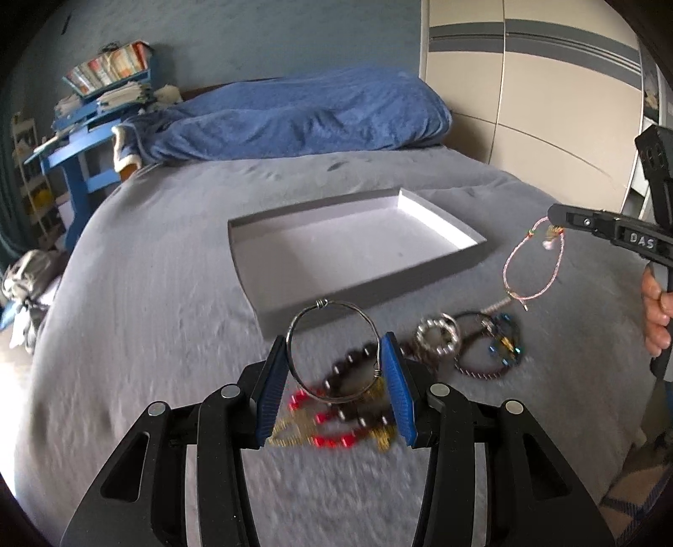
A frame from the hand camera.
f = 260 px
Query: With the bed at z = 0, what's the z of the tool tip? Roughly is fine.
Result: The drop is 7 centimetres.
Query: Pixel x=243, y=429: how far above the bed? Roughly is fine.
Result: Its height is 11 centimetres.
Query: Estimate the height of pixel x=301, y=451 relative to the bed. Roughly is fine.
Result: It's 0 centimetres up.
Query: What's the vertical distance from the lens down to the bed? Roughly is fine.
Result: The camera is at 18 centimetres.
